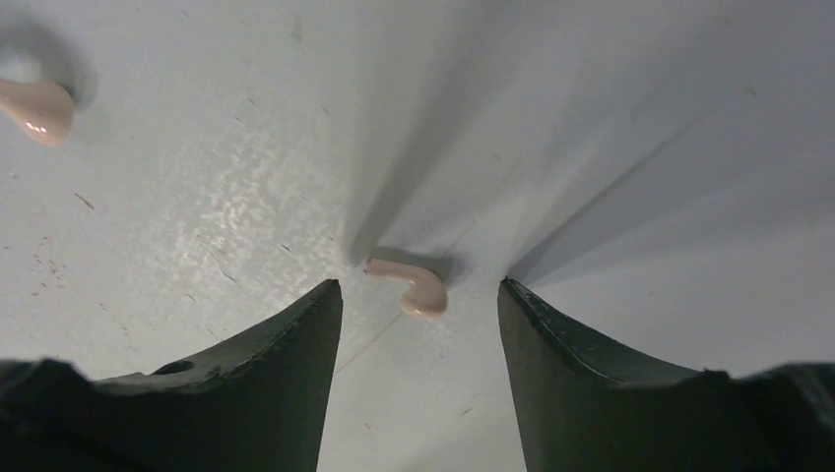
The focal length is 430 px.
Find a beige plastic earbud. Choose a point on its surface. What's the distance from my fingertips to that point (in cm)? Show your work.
Where the fingertips would meet: pixel (419, 286), depth: about 14.9 cm
Beige plastic earbud: pixel (35, 102), depth: about 11.2 cm
Ahead = object depth - fingertip depth = 11.2 - 14.9 = -3.7 cm
Right of the fingertips: about -10.3 cm
Down from the fingertips: about -5.3 cm
Distance = sqrt(ahead^2 + right^2 + down^2) = sqrt((-3.7)^2 + (-10.3)^2 + (-5.3)^2) = 12.2 cm
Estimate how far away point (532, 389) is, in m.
0.104
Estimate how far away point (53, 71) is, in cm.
11.6
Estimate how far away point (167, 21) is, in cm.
10.3
